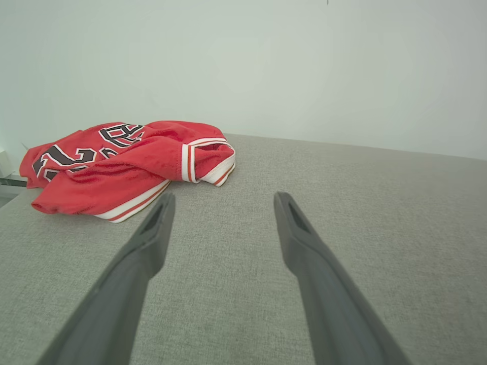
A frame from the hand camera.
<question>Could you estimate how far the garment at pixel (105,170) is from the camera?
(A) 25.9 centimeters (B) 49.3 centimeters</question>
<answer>(A)</answer>
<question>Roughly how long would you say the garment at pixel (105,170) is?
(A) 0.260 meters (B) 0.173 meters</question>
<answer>(A)</answer>
